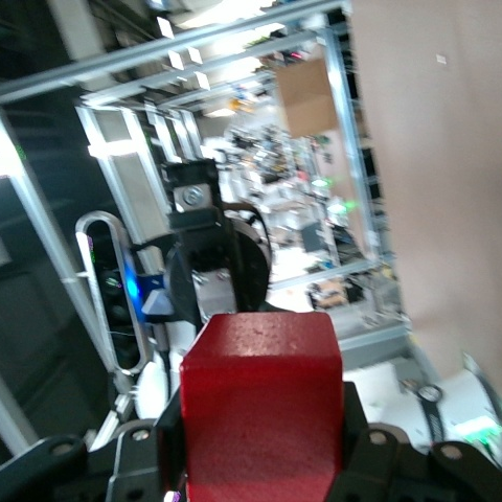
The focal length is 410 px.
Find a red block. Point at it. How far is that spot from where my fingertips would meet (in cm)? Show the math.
Where the fingertips would meet: pixel (271, 400), depth ≈ 16.4 cm
Red block: pixel (261, 373), depth ≈ 11.7 cm
Ahead = object depth − fingertip depth = 11.7 − 16.4 = -4.7 cm
Right of the fingertips ≈ 0.0 cm
Down from the fingertips ≈ -2.5 cm
Total distance = √(ahead² + right² + down²) = √((-4.7)² + 0.0² + (-2.5)²) = 5.3 cm
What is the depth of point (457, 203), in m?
0.773
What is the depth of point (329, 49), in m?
1.861
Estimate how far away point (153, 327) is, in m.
0.318
